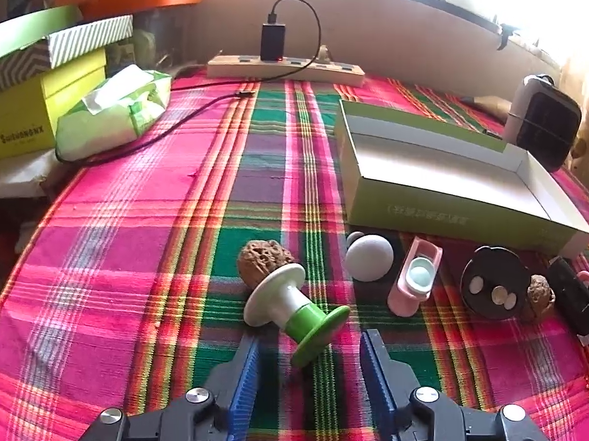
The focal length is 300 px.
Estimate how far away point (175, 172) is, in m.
0.208
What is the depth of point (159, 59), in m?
0.397
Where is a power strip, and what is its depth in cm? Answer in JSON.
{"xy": [252, 67], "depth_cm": 39.1}
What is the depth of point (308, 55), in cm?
51.5
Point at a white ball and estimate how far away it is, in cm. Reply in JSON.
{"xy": [370, 255], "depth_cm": 14.8}
